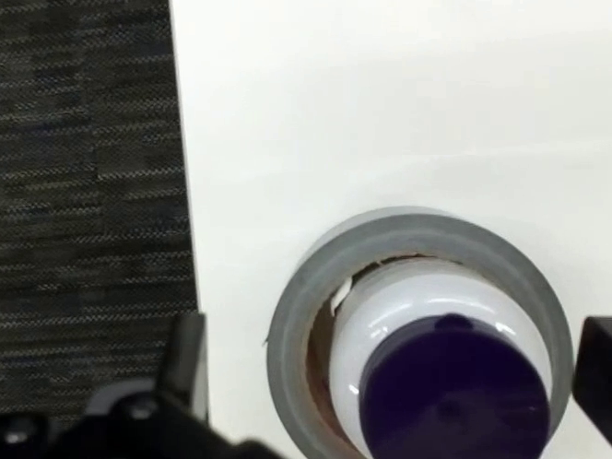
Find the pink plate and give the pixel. I don't see the pink plate anywhere in the frame.
Estimate the distance from the camera to pixel column 158, row 159. Tell me briefly. About 1036 mm.
